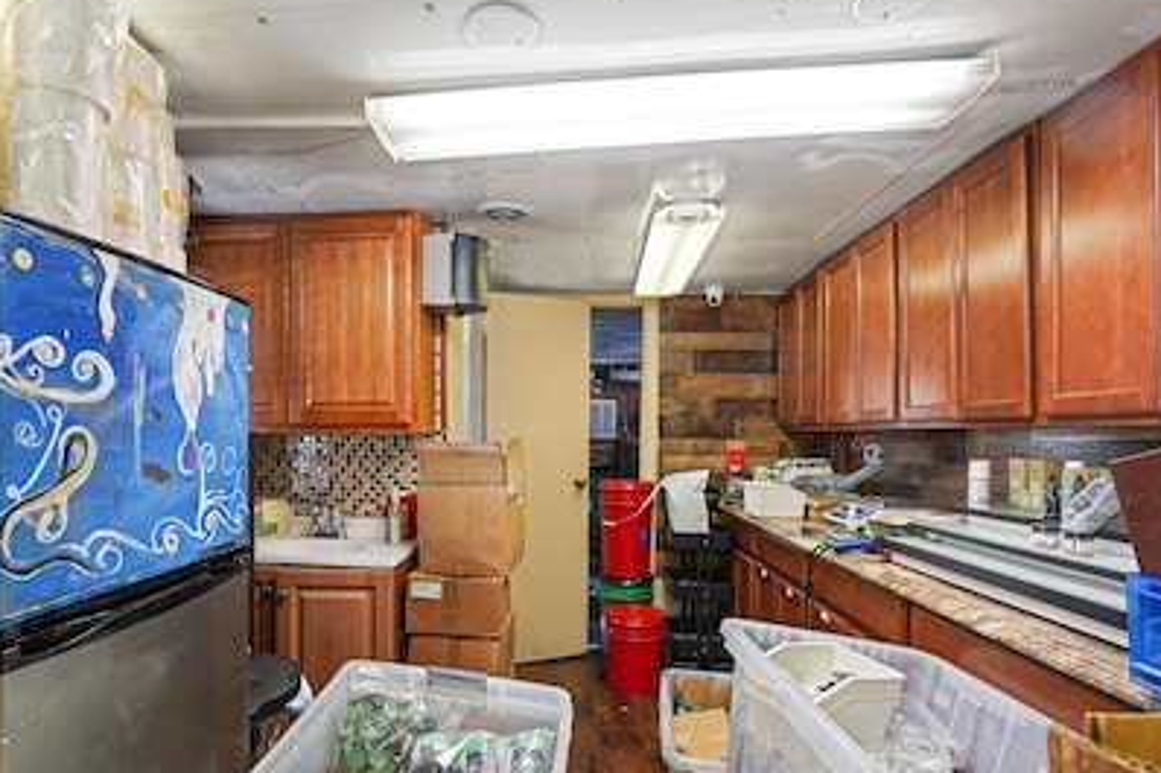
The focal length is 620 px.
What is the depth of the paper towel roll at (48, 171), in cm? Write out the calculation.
Edges: (56, 89), (56, 227)
Physical size ≈ 20.3 cm
Size in pixels = 227 - 89 = 138 px
Depth = focal length * physical size / size in pixels = 620 * 20.3 / 138 = 91.2 cm
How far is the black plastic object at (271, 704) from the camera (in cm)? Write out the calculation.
Edges: (263, 652), (260, 756)
Physical size ≈ 27.5 cm
Size in pixels = sqrt((263 - 260)^2 + (756 - 652)^2) = 104 px
Depth = focal length * physical size / size in pixels = 620 * 27.5 / 104 = 163.9 cm
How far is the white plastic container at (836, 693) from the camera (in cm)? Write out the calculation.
Edges: (777, 644), (884, 743)
Physical size ≈ 26.9 cm
Size in pixels = sqrt((884 - 777)^2 + (743 - 644)^2) = 146 px
Depth = focal length * physical size / size in pixels = 620 * 26.9 / 146 = 114.2 cm
